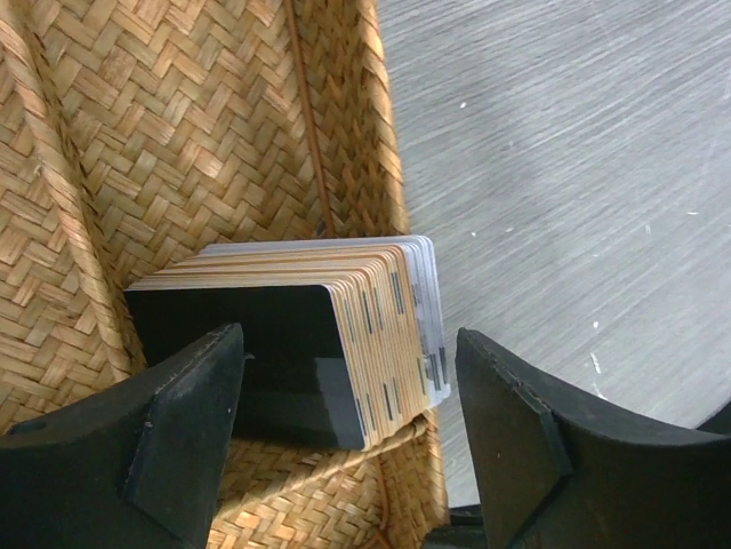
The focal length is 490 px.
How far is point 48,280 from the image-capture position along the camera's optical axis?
0.158 meters

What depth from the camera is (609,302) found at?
28.5cm

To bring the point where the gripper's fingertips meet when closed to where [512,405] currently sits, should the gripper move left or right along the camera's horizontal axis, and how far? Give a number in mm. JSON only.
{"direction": "right", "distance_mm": 34}

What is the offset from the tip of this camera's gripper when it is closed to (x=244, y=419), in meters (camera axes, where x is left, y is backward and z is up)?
(0.032, -0.007, -0.027)

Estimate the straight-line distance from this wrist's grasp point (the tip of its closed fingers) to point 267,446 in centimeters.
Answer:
4.4

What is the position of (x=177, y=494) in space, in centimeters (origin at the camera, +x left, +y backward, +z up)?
(3.6, -9.3, -4.2)

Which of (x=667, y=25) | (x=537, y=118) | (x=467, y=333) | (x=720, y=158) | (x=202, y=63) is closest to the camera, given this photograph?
(x=467, y=333)

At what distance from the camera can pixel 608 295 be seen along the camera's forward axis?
28.4 cm

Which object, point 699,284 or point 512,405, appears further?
point 699,284

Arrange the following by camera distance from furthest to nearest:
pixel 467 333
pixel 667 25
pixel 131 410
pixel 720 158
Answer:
pixel 720 158 > pixel 667 25 > pixel 467 333 > pixel 131 410

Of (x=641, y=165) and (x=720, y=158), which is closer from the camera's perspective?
(x=641, y=165)

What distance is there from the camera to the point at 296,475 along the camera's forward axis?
0.145 m

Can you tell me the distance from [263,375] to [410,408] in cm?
4.6

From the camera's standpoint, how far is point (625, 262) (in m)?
0.284

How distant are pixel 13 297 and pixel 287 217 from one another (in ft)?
0.310

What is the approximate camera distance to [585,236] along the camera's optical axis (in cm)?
26.5

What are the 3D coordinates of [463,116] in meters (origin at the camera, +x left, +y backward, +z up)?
(-0.042, -0.215, 0.069)

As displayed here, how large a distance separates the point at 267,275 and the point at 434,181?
0.340 ft

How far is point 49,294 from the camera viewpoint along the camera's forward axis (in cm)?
15.9

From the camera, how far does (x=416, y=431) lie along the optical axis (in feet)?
0.549

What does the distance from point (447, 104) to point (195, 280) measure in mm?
130

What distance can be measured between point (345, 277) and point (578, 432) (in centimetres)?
7.4

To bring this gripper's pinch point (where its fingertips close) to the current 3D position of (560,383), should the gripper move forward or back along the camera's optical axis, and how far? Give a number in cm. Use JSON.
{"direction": "back", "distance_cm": 5.0}

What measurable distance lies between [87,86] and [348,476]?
0.614ft

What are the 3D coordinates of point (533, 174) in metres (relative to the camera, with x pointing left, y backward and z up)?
(-0.081, -0.240, 0.048)

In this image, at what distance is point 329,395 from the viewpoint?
13.9 centimetres
